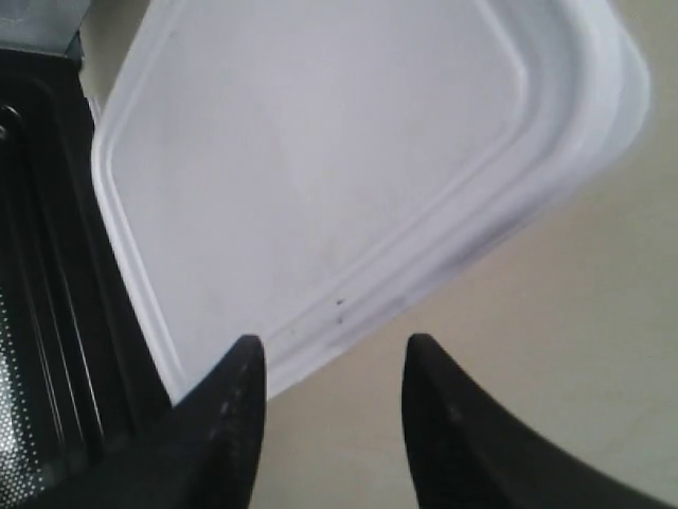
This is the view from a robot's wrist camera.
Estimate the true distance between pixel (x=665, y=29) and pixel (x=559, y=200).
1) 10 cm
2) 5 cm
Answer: 2
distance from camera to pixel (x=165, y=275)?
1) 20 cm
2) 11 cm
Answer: 1
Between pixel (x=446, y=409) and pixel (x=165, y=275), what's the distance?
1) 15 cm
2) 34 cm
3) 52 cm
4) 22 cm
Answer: 1
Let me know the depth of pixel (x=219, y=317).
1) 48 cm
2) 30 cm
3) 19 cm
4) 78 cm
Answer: 3
